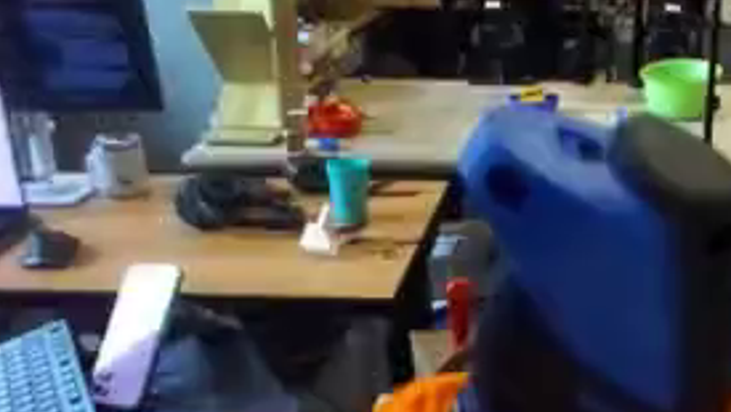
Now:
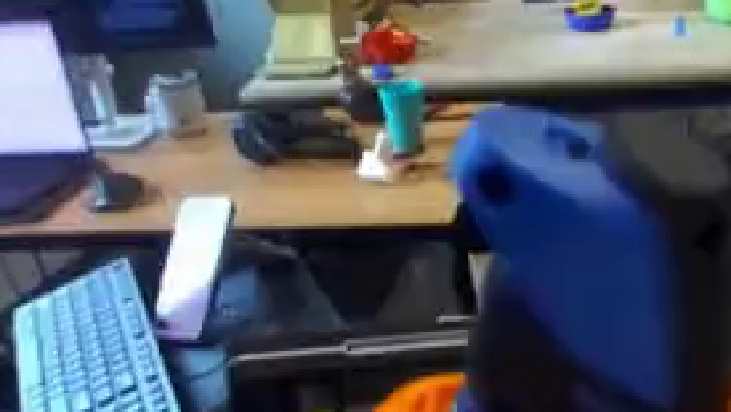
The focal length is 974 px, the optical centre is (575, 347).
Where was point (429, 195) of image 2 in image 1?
[372, 269]
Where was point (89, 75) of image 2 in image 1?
[29, 132]
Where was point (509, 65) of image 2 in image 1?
[453, 145]
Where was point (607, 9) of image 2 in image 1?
[551, 97]
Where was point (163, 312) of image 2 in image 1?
[101, 377]
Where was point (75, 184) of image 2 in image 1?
[8, 240]
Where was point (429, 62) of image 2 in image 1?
[374, 138]
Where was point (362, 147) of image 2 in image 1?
[306, 218]
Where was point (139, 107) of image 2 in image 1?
[79, 166]
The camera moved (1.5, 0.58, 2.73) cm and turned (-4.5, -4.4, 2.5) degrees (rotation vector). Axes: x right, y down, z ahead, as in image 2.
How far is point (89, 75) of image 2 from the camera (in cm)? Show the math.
Match in image 1: (29, 132)
Lens distortion: small
Without the rotation = (29, 132) rotated by (4.5, 4.4, -2.5) degrees = (104, 83)
Parallax in x = 104 - 89 = 15 px
Pixels from centre = 104 - 575 = -471 px
Depth = (focal length · move right - pixels from centre · move ahead) / parallax = (974 · 1.5 - (-471) · 2.73) / 15 = (1461 - (-1285.83)) / 15 = 2746.83 / 15 = 183.1 cm
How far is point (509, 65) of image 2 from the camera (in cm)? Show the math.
Match in image 1: (453, 145)
Lens distortion: small
Without the rotation = (453, 145) rotated by (4.5, 4.4, -2.5) degrees = (516, 69)
Parallax in x = 516 - 509 = 7 px, too small to triangulate
Estimated depth ≈ 217.1 cm
